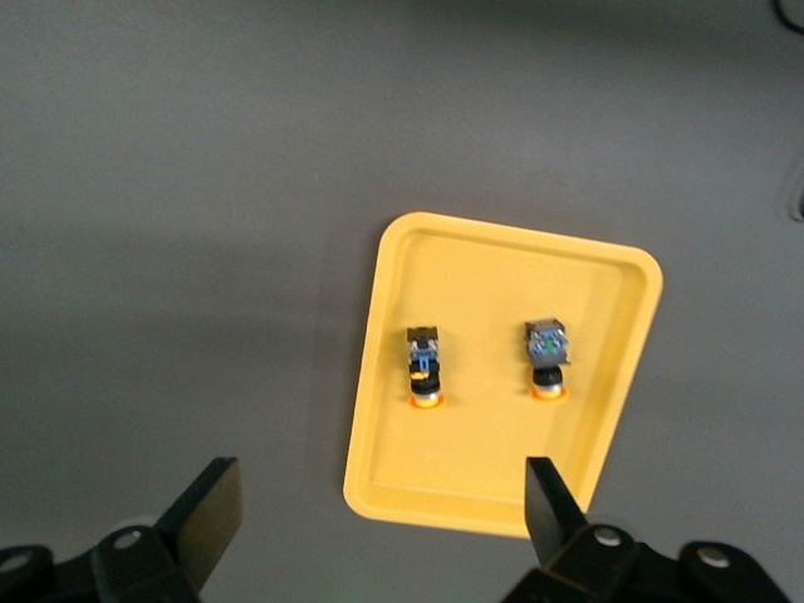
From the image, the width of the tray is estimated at 27cm.
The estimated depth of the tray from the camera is 47cm.
